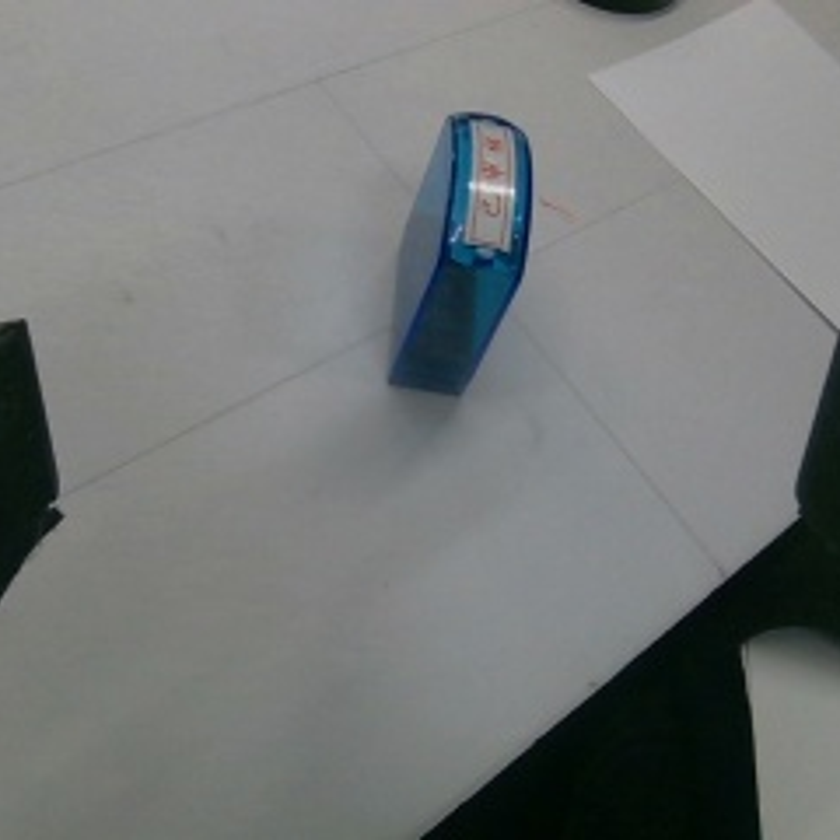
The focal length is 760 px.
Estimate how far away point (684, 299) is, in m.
0.239
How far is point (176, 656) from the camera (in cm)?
16.6
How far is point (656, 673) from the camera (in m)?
0.198
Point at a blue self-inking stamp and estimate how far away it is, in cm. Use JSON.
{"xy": [463, 246], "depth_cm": 16.2}
